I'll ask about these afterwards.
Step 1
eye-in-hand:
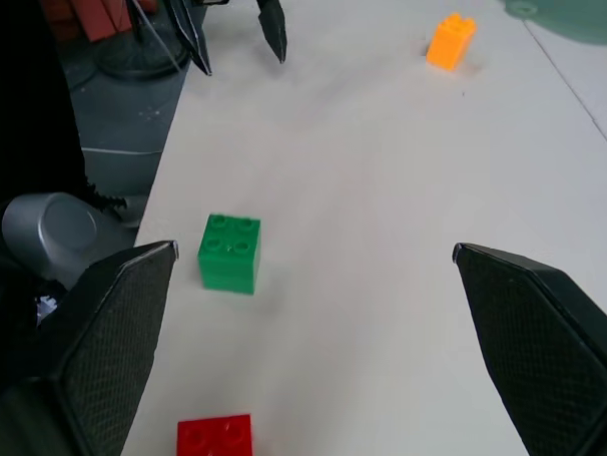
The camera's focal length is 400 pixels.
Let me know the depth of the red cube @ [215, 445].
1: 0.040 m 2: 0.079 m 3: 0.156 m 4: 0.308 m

3

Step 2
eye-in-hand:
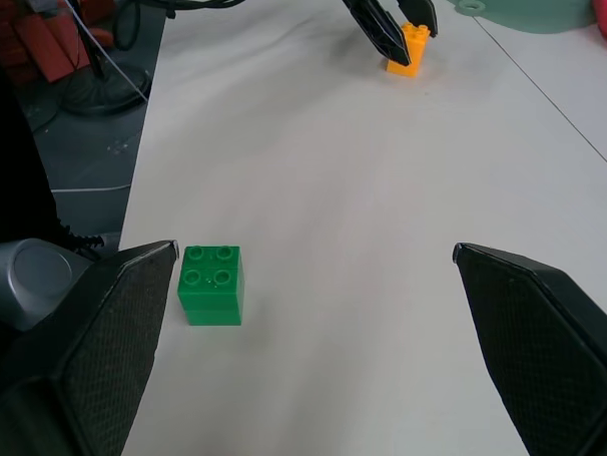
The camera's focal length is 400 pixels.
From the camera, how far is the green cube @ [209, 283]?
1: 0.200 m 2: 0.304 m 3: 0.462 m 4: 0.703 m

1

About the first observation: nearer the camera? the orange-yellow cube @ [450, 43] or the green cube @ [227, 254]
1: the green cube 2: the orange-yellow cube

1

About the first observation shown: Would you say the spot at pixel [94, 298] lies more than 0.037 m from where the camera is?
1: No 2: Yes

2

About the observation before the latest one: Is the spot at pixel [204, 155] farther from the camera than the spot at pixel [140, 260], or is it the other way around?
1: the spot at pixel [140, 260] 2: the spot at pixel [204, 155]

2

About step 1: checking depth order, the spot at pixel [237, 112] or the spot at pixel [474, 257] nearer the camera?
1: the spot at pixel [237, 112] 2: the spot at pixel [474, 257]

2

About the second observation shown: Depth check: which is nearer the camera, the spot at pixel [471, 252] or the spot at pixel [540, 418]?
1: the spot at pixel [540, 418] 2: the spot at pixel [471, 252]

1

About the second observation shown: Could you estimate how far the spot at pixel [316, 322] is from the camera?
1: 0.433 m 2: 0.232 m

2

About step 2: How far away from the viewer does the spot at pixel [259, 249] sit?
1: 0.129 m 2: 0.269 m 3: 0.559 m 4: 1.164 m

2

